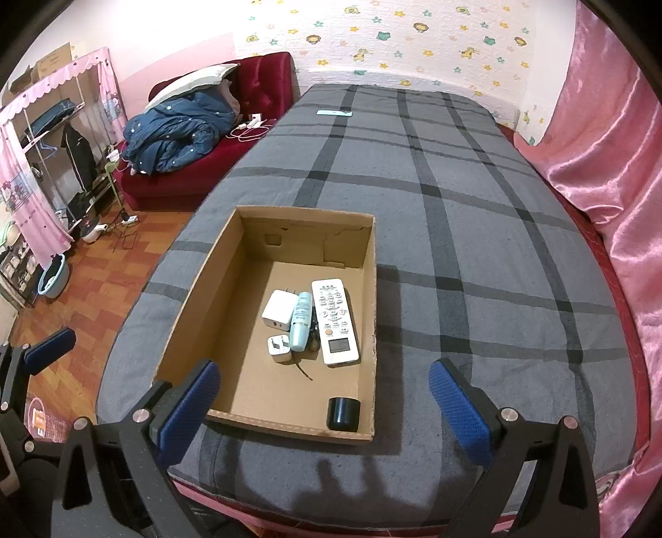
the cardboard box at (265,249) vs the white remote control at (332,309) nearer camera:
white remote control
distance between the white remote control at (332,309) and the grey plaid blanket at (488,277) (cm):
32
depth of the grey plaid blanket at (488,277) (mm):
426
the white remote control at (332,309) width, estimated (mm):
46
